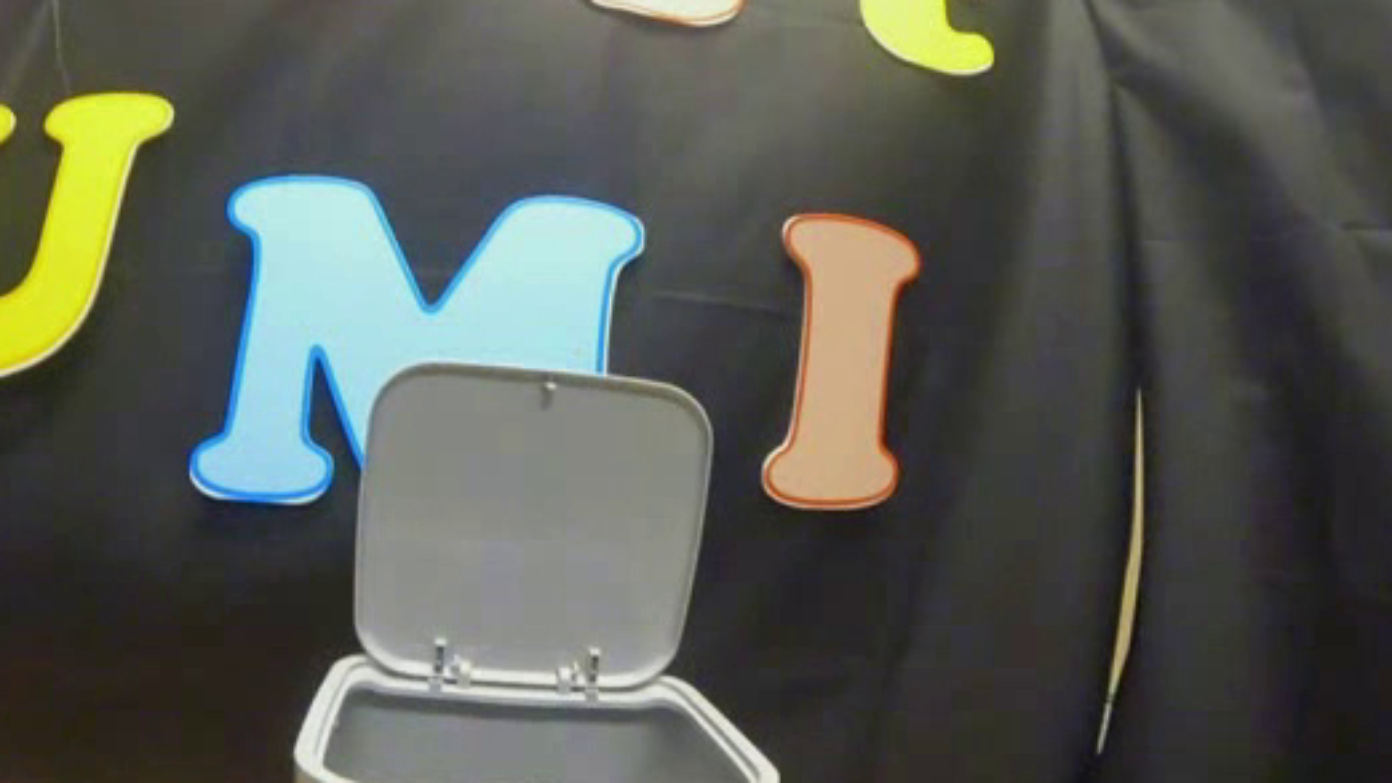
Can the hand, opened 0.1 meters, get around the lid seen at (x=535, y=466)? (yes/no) no
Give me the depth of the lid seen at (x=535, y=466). about 0.46 meters
